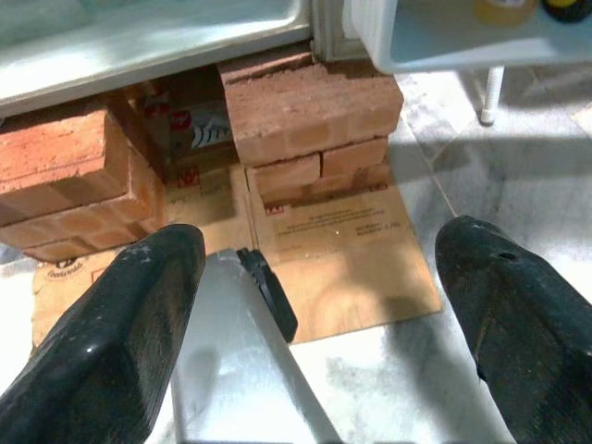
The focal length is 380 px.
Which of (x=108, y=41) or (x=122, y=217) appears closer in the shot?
(x=108, y=41)

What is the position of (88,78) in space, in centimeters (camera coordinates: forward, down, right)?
(41.8, -16.2, -23.6)

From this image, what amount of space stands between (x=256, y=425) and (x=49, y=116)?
0.480m

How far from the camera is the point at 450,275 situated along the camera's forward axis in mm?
90

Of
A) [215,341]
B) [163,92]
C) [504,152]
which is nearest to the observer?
[215,341]

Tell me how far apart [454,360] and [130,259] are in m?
0.512

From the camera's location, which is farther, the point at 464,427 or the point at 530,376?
the point at 464,427

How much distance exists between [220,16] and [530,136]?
52.7 centimetres

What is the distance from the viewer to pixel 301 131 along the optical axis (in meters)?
0.435

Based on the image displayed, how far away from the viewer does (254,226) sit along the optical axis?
0.587 meters

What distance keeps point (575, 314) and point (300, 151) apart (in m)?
0.423

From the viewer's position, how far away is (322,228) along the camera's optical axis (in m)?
0.576

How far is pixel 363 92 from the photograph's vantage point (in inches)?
17.03

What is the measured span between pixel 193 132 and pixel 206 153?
0.053 metres

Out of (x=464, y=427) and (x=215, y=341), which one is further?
(x=464, y=427)

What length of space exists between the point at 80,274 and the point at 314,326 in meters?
0.368

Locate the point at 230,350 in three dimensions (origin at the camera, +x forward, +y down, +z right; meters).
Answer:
(0.163, 0.055, -0.029)

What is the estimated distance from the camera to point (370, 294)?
0.533 meters

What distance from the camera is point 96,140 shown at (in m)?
0.437

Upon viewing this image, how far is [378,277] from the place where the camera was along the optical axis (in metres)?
0.541

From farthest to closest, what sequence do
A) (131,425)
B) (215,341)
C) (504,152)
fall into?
(504,152) → (215,341) → (131,425)

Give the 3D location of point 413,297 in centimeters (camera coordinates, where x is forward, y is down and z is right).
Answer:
(52.7, 10.6, 16.1)

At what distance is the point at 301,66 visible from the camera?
0.458 m
